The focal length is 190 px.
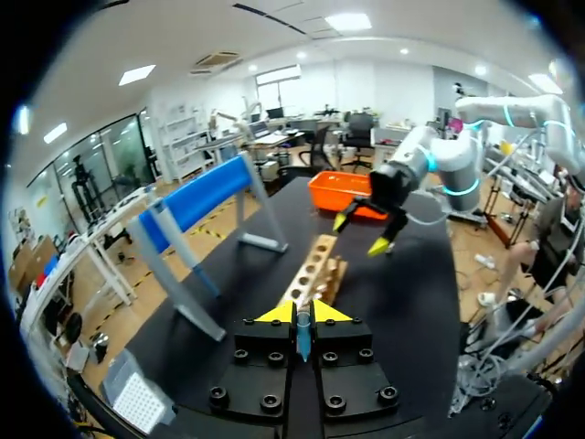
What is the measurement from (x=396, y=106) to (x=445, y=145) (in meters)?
5.03

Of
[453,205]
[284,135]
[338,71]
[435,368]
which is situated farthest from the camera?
[338,71]

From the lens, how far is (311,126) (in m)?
4.88

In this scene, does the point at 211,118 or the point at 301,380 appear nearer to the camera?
the point at 301,380

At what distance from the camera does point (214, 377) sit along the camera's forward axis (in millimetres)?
255

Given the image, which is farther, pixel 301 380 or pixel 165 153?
pixel 165 153

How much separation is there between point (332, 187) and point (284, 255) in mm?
387

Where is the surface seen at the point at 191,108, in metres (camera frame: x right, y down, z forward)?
(-2.763, -3.012, 3.566)

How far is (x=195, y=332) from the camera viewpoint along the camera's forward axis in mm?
333

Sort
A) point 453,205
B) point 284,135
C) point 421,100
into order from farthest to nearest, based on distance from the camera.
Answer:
point 421,100
point 284,135
point 453,205

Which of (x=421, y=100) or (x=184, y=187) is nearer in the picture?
(x=184, y=187)

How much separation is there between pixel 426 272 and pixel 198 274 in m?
0.51

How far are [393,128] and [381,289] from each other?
351.8 cm

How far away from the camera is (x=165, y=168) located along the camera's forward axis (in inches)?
148.32

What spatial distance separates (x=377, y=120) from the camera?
4.07 meters

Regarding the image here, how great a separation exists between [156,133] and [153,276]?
3.72m

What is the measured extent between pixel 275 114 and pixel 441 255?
6.17 m

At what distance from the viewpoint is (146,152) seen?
3.94m

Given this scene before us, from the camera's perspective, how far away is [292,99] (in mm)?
4907

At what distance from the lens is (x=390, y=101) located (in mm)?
3788

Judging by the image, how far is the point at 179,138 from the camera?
361.4 centimetres

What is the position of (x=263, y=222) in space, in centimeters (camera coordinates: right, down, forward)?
(-13.1, -2.2, 65.4)

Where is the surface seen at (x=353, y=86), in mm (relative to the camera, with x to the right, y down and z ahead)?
(1334, -3735, 3953)
